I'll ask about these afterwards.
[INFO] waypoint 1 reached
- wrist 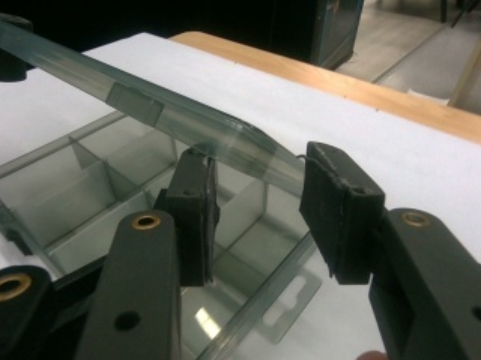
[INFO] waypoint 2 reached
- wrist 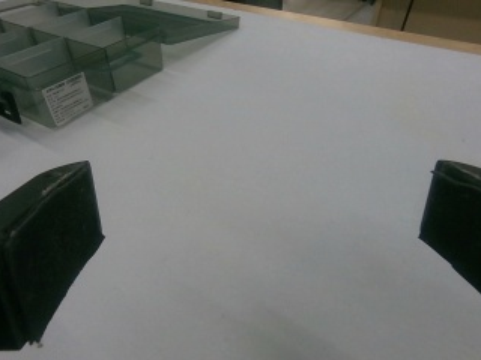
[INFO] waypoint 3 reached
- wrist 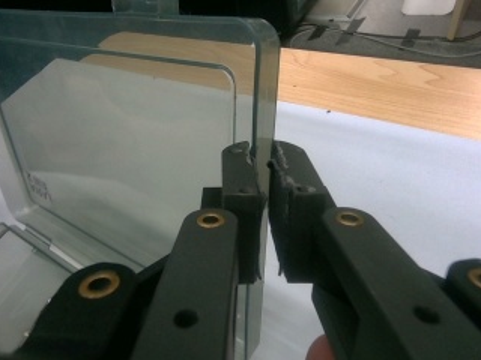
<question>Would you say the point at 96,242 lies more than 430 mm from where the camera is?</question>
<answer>no</answer>
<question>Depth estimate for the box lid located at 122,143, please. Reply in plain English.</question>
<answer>It's 168 mm away.</answer>
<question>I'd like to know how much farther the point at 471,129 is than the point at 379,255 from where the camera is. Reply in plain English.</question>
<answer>It's 188 mm farther away.</answer>
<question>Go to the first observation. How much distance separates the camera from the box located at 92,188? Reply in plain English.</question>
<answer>It's about 232 mm away.</answer>
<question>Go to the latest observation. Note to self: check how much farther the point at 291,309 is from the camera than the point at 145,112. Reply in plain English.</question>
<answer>Approximately 35 mm.</answer>
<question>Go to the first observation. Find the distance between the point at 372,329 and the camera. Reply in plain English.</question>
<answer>183 mm or so.</answer>
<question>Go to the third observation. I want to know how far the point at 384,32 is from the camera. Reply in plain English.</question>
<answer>1476 mm from the camera.</answer>
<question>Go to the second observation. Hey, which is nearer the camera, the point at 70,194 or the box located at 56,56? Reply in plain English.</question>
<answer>The point at 70,194, I think.</answer>
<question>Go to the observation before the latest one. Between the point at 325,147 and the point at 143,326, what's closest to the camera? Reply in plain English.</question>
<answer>Going with the point at 143,326.</answer>
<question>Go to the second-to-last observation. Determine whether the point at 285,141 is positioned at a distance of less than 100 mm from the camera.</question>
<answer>no</answer>
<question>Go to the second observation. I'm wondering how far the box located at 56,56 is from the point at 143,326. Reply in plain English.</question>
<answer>They're about 235 mm apart.</answer>
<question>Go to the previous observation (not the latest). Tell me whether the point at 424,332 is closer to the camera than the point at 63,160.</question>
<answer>yes</answer>
